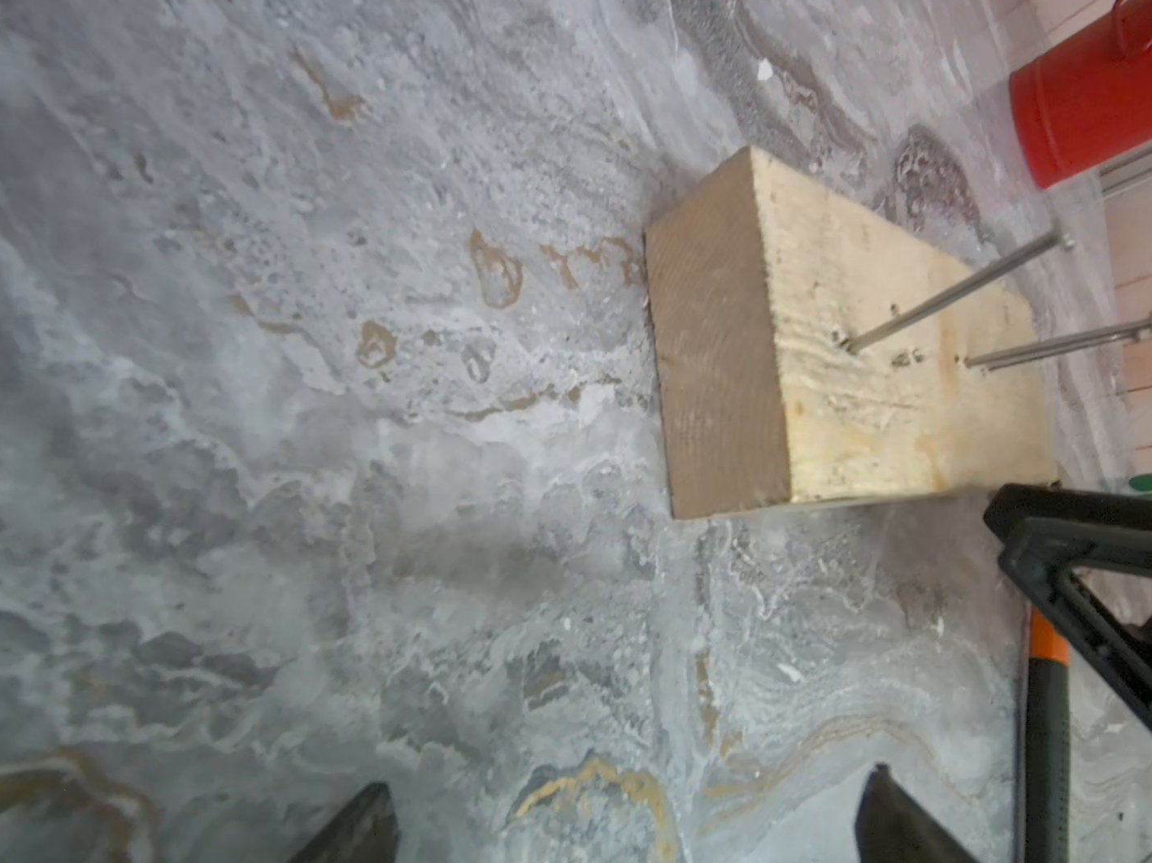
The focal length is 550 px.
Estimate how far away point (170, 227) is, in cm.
8.9
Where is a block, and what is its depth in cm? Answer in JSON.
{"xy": [795, 422], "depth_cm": 12.5}
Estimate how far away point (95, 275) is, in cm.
8.3
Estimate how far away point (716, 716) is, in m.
0.150
